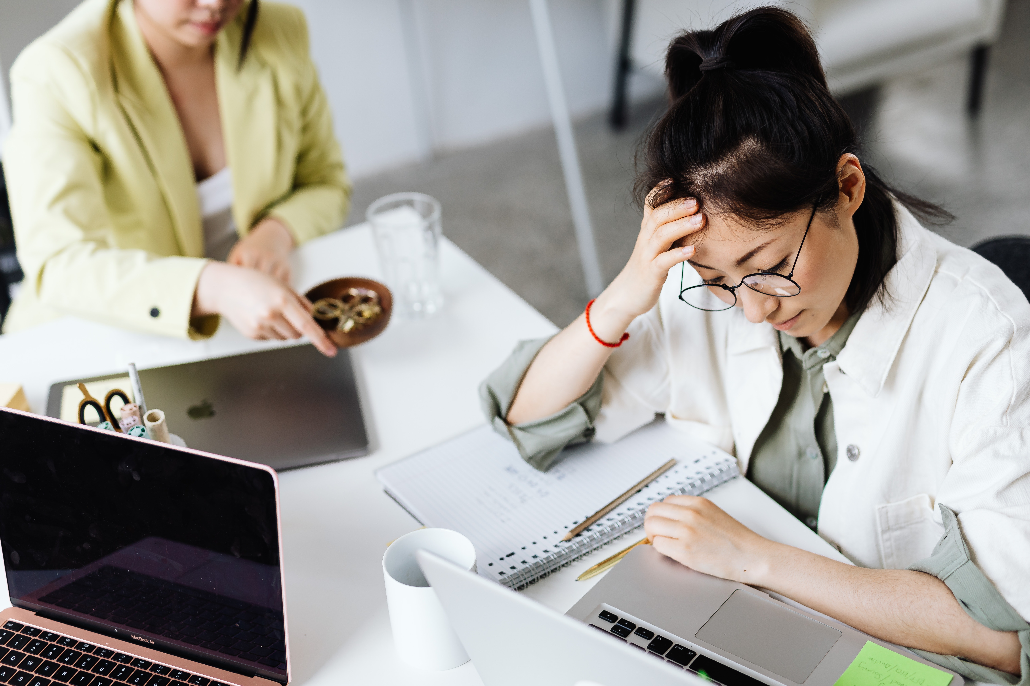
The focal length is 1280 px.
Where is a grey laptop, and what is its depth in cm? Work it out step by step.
Location: (250, 404)
Edge pixels: (53, 389), (362, 417)
Apparent span = sqrt((362 - 53)**2 + (417 - 389)**2) = 310 px
Actual span ~ 29.3 cm
Depth = focal length * actual span / apparent span = 1280 * 29.3 / 310 = 121.0 cm
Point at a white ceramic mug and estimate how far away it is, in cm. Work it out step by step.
Location: (422, 601)
Edge pixels: (422, 529), (424, 669)
Apparent span = sqrt((424 - 422)**2 + (669 - 529)**2) = 140 px
Actual span ~ 10.3 cm
Depth = focal length * actual span / apparent span = 1280 * 10.3 / 140 = 94.2 cm
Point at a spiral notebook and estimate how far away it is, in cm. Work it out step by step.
Location: (549, 497)
Edge pixels: (391, 497), (737, 472)
Apparent span = sqrt((737 - 391)**2 + (497 - 472)**2) = 347 px
Actual span ~ 30.0 cm
Depth = focal length * actual span / apparent span = 1280 * 30.0 / 347 = 110.7 cm
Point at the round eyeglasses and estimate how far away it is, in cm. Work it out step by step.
Location: (751, 281)
Edge pixels: (684, 301), (796, 265)
Apparent span = sqrt((796 - 684)**2 + (301 - 265)**2) = 118 px
Actual span ~ 9.8 cm
Depth = focal length * actual span / apparent span = 1280 * 9.8 / 118 = 106.3 cm
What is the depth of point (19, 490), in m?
0.945
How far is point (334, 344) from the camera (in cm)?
126.4
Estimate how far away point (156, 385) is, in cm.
123.5
